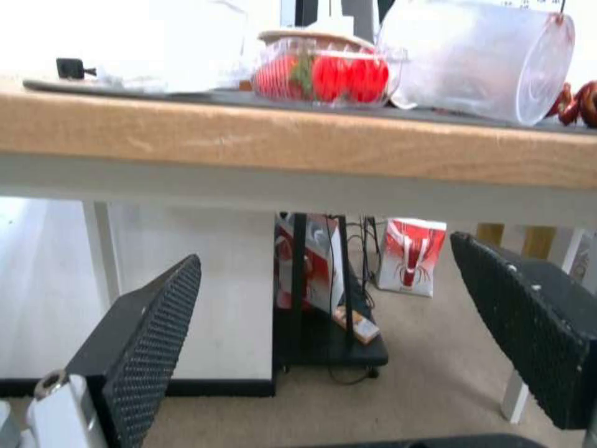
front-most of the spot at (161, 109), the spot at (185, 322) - the spot at (185, 322)
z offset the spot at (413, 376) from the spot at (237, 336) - 18.2 cm
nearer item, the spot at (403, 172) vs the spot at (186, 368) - the spot at (403, 172)
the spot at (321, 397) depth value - 100.5 cm
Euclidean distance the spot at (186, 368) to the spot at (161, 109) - 93.3 cm
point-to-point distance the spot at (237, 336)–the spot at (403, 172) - 85.7 cm
